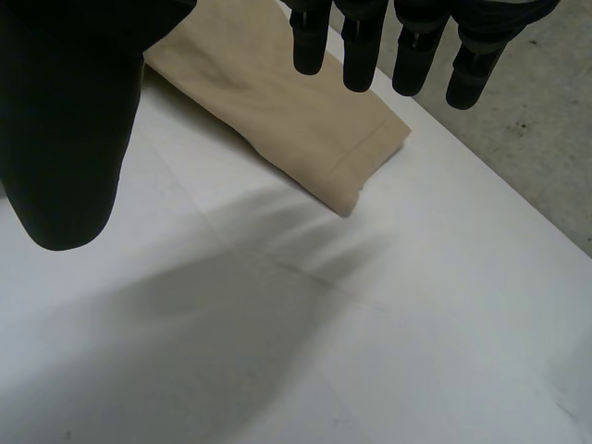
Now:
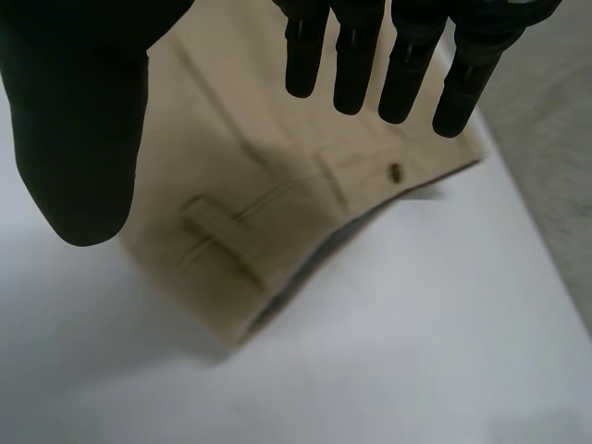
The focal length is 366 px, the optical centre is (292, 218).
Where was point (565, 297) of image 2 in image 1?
[537, 215]
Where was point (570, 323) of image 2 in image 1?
[552, 237]
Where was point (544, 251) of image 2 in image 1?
[500, 180]
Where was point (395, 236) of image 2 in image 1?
[373, 226]
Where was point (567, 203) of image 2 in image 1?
[500, 128]
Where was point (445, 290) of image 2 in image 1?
[443, 260]
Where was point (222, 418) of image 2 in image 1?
out of view
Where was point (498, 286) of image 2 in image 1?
[483, 232]
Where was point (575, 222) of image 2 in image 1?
[515, 143]
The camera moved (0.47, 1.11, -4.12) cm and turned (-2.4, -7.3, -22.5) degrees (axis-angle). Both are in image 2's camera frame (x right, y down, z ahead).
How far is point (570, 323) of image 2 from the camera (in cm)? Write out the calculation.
Same point in image 1: (552, 237)
Lens distortion: small
Corrected for the turn = (552, 237) rotated by (2.4, 7.3, 22.5) degrees = (598, 340)
Shift in x = 598 - 570 = 28 px
Pixels from centre = 598 - 292 = 306 px
Depth = (focal length * move right - pixels from centre * move ahead) / shift = (366 * 0.47 - 306 * (-4.12)) / 28 = (172.02 - (-1260.72)) / 28 = 1432.74 / 28 = 51.2 cm
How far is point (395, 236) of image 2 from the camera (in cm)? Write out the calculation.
Same point in image 1: (373, 226)
Lens distortion: small
Corrected for the turn = (373, 226) rotated by (2.4, 7.3, 22.5) degrees = (416, 252)
Shift in x = 416 - 395 = 21 px
Pixels from centre = 416 - 292 = 124 px
Depth = (focal length * move right - pixels from centre * move ahead) / shift = (366 * 0.47 - 124 * (-4.12)) / 21 = (172.02 - (-510.88)) / 21 = 682.9 / 21 = 32.5 cm
